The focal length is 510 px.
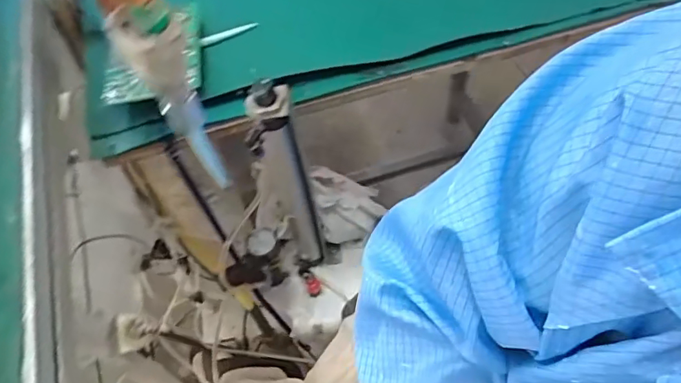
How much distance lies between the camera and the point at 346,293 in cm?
71.2

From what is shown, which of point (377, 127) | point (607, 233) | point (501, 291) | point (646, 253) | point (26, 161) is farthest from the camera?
point (377, 127)

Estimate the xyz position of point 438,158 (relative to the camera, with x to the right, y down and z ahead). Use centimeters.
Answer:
(23.4, -8.0, 121.7)

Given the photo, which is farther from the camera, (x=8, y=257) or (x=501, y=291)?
(x=8, y=257)

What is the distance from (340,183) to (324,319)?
0.628ft

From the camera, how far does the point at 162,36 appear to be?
8.75 inches

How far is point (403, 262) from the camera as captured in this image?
338mm

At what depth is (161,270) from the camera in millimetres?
876

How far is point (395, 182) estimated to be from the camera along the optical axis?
1.32m

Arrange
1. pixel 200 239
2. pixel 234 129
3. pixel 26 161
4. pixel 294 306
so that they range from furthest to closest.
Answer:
pixel 200 239, pixel 294 306, pixel 234 129, pixel 26 161

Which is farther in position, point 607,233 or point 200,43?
point 200,43

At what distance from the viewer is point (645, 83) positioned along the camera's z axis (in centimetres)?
25.1

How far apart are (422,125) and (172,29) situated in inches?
49.83

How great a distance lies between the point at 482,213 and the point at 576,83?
8.6 cm

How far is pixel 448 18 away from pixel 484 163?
70.5cm

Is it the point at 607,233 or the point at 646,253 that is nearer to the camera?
the point at 646,253

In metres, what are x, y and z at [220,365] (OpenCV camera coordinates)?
(-0.216, 0.313, 0.915)

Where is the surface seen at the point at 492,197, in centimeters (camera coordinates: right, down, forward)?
(7.2, 0.3, 24.2)

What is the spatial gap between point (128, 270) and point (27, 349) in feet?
3.01

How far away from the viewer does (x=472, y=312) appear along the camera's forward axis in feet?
0.87

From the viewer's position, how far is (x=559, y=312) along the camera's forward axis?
8.75 inches

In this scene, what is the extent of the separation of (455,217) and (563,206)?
1.97 inches

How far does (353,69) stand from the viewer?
0.54 metres
